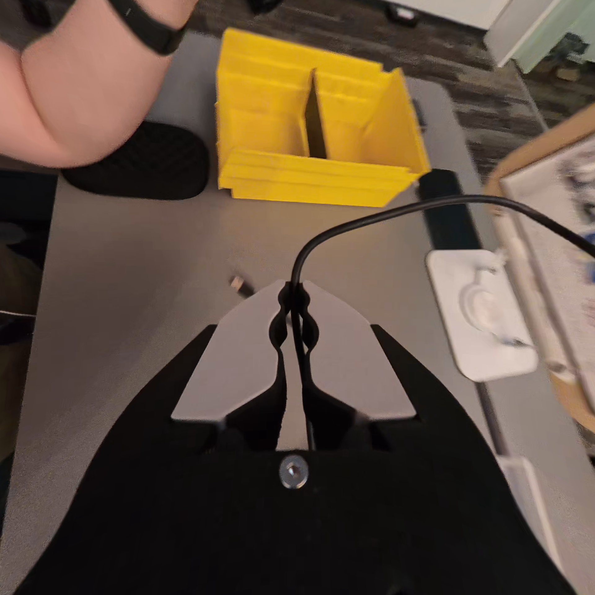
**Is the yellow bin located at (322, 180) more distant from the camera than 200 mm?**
yep

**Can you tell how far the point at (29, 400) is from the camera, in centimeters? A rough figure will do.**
Roughly 26 cm from the viewpoint.

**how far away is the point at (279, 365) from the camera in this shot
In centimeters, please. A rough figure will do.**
Approximately 8 cm.

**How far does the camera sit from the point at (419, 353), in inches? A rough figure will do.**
15 in, roughly.

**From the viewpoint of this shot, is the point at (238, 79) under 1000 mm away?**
yep

